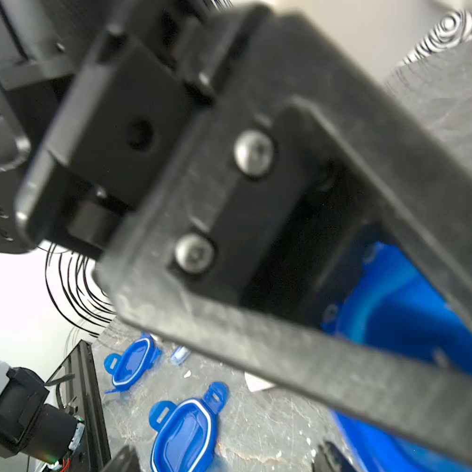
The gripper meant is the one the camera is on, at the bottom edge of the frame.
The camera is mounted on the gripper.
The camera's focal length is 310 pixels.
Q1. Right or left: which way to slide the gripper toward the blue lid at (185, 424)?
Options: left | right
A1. left

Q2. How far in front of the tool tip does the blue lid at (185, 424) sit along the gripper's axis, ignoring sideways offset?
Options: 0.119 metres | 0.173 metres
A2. 0.173 metres

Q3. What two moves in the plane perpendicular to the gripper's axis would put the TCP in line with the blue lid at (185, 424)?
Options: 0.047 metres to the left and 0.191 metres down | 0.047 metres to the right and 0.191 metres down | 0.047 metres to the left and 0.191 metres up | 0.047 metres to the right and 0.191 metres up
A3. 0.047 metres to the left and 0.191 metres down

